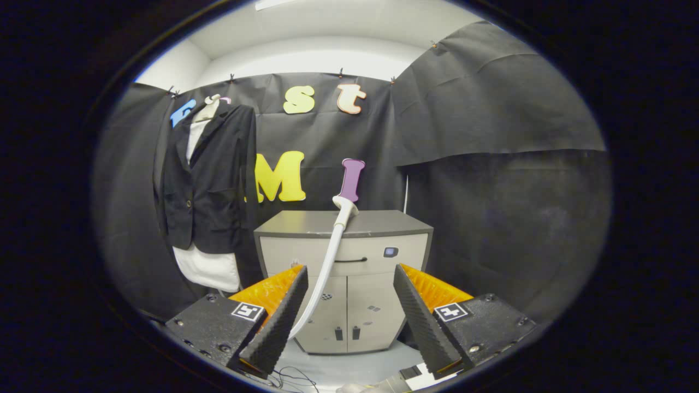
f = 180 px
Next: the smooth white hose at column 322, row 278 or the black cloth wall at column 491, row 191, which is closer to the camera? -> the smooth white hose
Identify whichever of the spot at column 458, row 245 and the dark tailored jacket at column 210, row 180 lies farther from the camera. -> the spot at column 458, row 245
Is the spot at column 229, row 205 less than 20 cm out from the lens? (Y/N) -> N
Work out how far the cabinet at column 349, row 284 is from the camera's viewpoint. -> approximately 47.1 cm
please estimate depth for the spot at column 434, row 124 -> approximately 59.2 cm
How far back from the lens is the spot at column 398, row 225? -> approximately 50.2 cm
